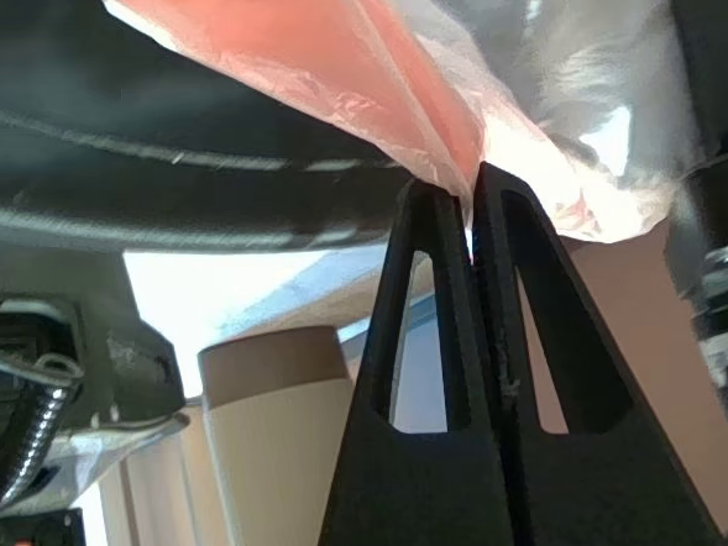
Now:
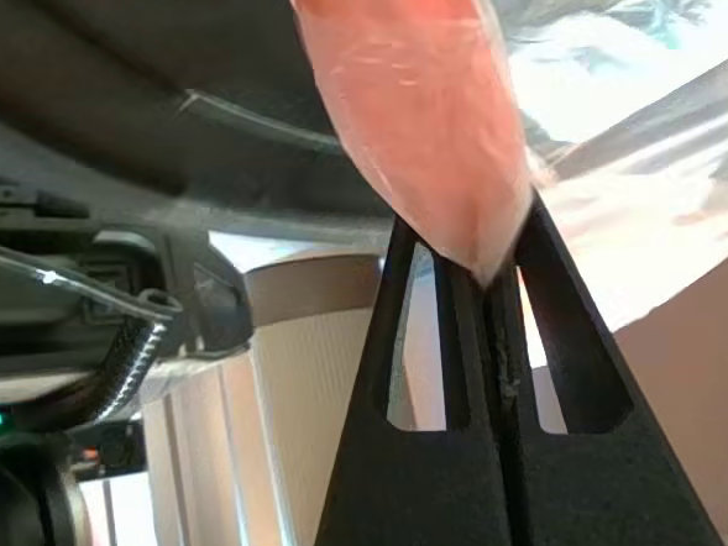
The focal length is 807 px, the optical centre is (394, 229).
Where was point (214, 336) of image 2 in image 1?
[132, 405]
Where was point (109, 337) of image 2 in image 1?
[10, 410]
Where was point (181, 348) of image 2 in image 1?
[93, 419]
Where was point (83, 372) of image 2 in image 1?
out of view
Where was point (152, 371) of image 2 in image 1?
[60, 444]
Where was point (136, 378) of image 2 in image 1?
[38, 452]
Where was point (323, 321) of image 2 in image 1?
[283, 396]
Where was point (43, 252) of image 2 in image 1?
out of view
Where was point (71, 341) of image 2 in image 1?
out of view
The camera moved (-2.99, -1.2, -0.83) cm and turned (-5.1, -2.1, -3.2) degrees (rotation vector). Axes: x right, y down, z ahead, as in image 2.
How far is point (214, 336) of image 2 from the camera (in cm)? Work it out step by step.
Match in image 1: (132, 405)
Lens distortion: small
With the camera's turn undone = (132, 405) rotated by (5.1, 2.1, 3.2) degrees = (161, 316)
Shift in x = 161 − 214 = -53 px
Pixels from centre = 161 − 394 = -233 px
Depth = (focal length × move right − pixels from centre × move ahead) / shift = (807 × (-2.99) − (-233) × (-0.83)) / (-53) = (-2412.93 − 193.39) / (-53) = -2606.32 / (-53) = 49.2 cm
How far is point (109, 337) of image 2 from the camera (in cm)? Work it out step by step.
Match in image 1: (10, 410)
Lens distortion: small
With the camera's turn undone = (10, 410) rotated by (5.1, 2.1, 3.2) degrees = (44, 313)
Shift in x = 44 − 109 = -65 px
Pixels from centre = 44 − 394 = -350 px
Depth = (focal length × move right − pixels from centre × move ahead) / shift = (807 × (-2.99) − (-350) × (-0.83)) / (-65) = (-2412.93 − 290.5) / (-65) = -2703.43 / (-65) = 41.6 cm
